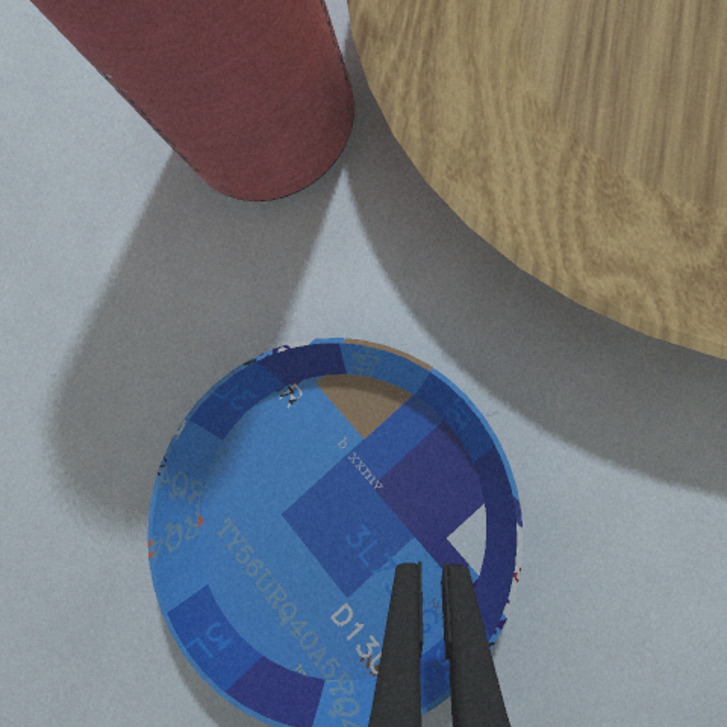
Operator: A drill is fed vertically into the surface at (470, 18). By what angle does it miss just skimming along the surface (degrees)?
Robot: 61
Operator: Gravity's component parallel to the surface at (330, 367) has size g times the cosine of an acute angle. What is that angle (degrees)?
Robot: 35
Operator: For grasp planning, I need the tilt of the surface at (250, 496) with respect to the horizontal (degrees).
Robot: 0
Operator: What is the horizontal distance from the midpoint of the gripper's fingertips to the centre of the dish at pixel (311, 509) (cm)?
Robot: 3.3
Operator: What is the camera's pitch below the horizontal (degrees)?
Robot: 76
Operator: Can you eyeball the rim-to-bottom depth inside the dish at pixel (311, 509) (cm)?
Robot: 1.3
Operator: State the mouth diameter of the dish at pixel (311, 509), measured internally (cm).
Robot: 10.9
